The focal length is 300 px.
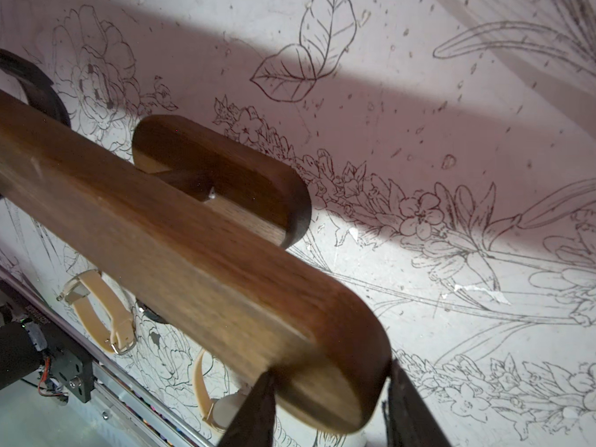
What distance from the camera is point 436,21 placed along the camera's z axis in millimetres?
116

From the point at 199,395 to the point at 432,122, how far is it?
22.1 cm

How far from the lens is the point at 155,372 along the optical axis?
0.313 m

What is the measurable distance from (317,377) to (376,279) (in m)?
0.088

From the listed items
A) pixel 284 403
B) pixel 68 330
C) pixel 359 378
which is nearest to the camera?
pixel 359 378

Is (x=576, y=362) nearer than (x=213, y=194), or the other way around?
(x=576, y=362)

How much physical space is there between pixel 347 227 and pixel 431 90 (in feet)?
0.244

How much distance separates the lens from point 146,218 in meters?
0.102

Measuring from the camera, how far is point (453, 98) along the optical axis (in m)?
0.119

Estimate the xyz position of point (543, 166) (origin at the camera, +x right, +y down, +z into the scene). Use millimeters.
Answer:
(98, -21, 108)

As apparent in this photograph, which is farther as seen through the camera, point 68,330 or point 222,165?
point 68,330

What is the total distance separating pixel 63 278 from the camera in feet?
1.188

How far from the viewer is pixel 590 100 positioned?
0.315 feet

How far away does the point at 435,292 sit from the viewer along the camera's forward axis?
144 millimetres

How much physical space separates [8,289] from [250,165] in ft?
1.513

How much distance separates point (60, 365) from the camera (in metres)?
0.401

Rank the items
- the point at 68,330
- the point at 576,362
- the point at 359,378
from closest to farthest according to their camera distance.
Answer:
the point at 359,378 → the point at 576,362 → the point at 68,330

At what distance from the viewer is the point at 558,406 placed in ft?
0.417

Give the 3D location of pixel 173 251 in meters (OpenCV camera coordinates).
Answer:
(-0.037, 0.008, 0.096)

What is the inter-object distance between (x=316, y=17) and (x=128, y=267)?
13.1 centimetres

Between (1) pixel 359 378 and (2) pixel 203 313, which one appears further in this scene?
(2) pixel 203 313

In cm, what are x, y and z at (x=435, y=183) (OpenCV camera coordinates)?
(6.4, -1.7, 13.1)

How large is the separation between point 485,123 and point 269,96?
4.29 inches
